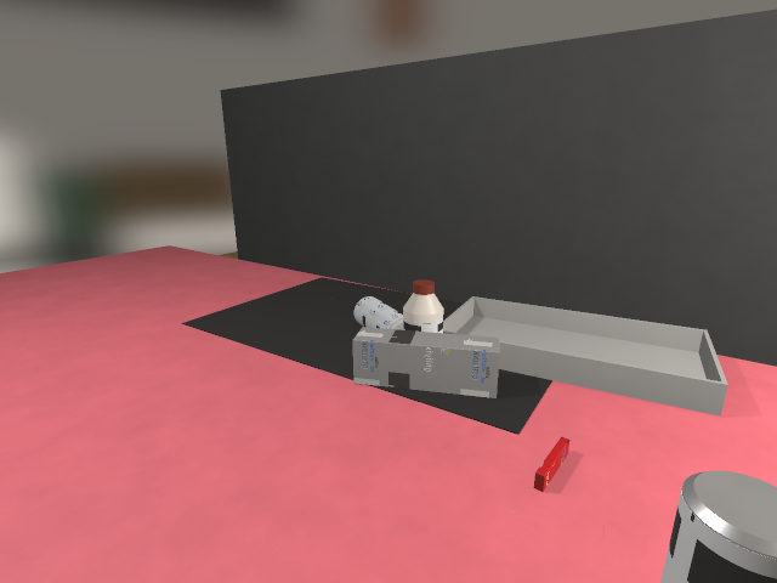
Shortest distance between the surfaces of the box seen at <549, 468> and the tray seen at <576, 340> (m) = 0.150
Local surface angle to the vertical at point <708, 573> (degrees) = 0
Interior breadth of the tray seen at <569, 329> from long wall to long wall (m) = 0.175
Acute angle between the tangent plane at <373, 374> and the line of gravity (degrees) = 0
